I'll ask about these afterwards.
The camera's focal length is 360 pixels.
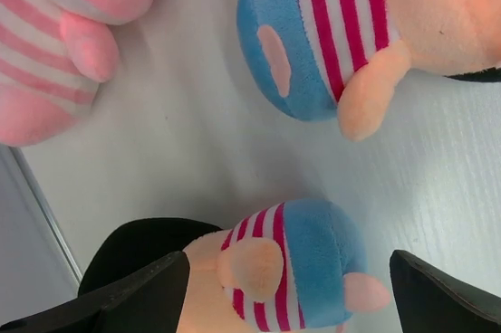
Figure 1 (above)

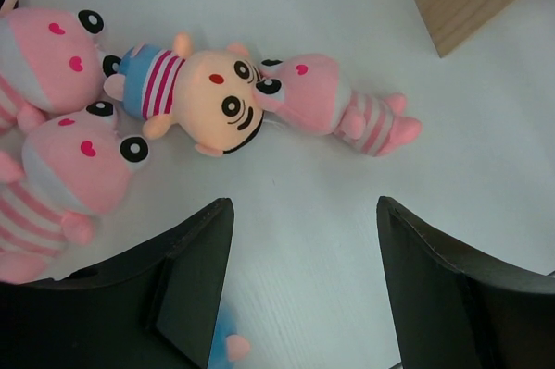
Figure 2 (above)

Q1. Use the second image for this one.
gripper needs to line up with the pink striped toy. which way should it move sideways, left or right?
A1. Left.

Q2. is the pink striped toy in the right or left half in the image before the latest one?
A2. Right.

